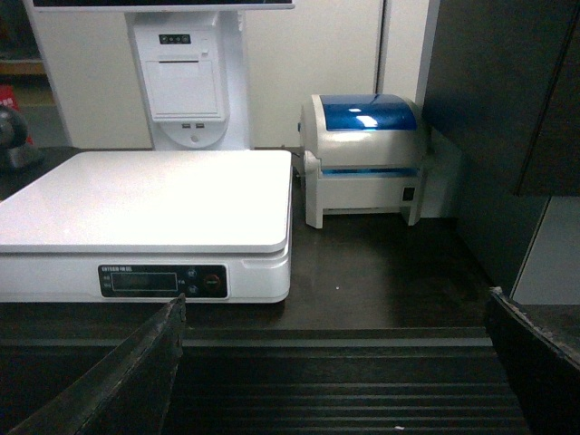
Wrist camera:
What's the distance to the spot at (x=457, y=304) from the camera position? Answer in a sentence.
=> The spot at (x=457, y=304) sits 41.0 centimeters from the camera.
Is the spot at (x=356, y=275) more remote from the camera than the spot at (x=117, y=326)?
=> yes
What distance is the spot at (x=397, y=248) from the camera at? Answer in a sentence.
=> The distance from the camera to the spot at (x=397, y=248) comes out to 50.8 centimeters.
